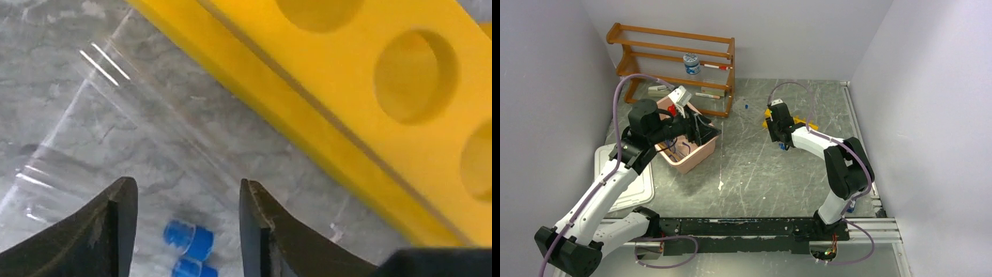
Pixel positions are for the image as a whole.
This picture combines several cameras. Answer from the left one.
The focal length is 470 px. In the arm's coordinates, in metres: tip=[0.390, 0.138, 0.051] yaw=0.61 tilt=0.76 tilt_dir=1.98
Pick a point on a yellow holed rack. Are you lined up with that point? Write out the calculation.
Yellow holed rack: pixel (407, 71)
Going straight down, the gripper lands at: (172, 164)
Gap right in the image: about 0.046 m
Gap up in the image: about 0.038 m
Image right, in the arm's axes = (cos(yaw), sin(yaw)) = (cos(0.61), sin(0.61)) = (0.820, 0.573)
Image up, in the arm's axes = (-sin(yaw), cos(yaw)) = (-0.573, 0.820)
Move = gap right * image right + gap up * image up = 0.046 * (0.820, 0.573) + 0.038 * (-0.573, 0.820) = (0.016, 0.058) m
Goal = tip + move = (0.390, 0.138) + (0.016, 0.058) = (0.406, 0.196) m
Distance to move = sqrt(0.016^2 + 0.058^2) = 0.060 m
Lined up (within 0.02 m)? 0.060 >= 0.02, so no
